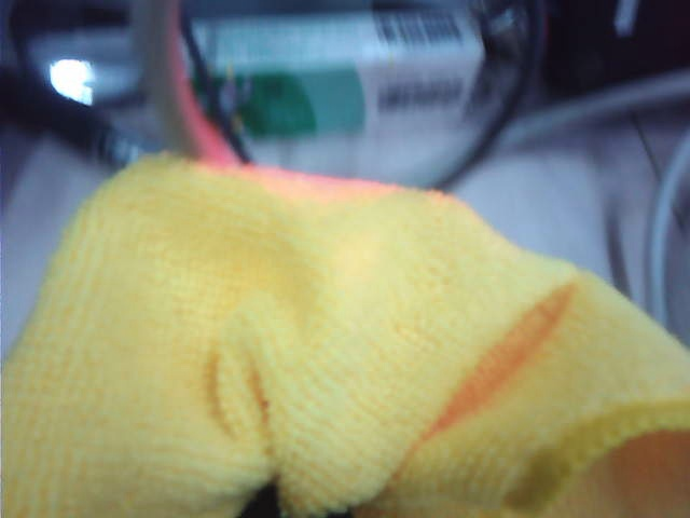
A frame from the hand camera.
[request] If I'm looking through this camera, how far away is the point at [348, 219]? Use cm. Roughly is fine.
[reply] Depth: 9 cm.
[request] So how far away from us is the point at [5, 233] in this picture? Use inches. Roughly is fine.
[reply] 5 in from the camera.
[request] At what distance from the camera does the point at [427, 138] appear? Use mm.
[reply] 148 mm.
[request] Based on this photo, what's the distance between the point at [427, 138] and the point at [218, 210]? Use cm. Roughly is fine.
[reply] Roughly 8 cm in a straight line.
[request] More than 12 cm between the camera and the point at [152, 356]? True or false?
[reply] false
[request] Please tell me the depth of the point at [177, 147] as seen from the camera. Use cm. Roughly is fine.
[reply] Depth: 10 cm.
